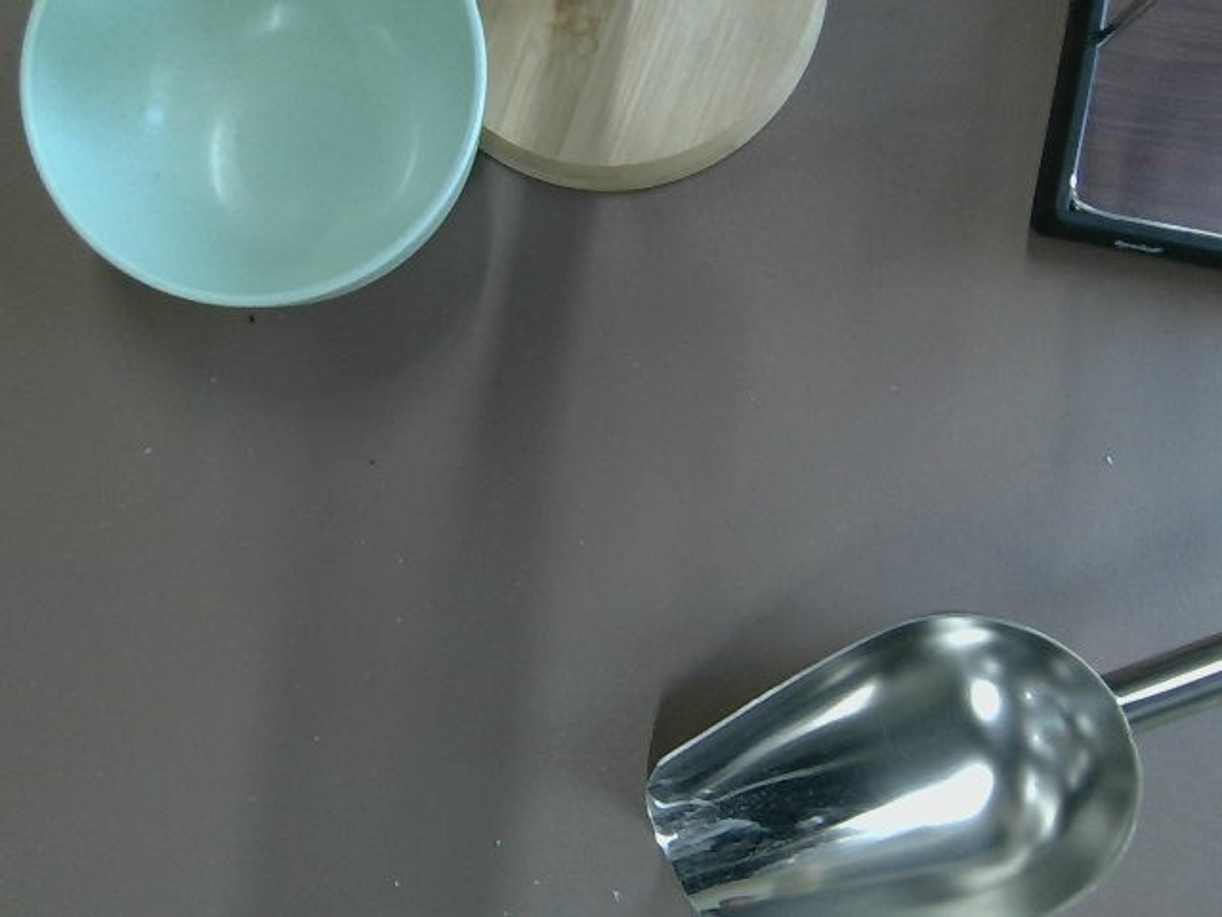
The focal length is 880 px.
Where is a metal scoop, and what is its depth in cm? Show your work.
Pixel: (944, 772)
Endpoints: (657, 766), (1137, 766)
Size in the image = 1137 − 657 = 480 px
Physical size ≈ 14.1 cm
Depth = focal length × physical size / size in the image = 880 × 14.1 / 480 = 25.9 cm
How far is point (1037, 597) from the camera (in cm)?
30.3
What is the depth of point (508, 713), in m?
0.304
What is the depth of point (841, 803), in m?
0.283
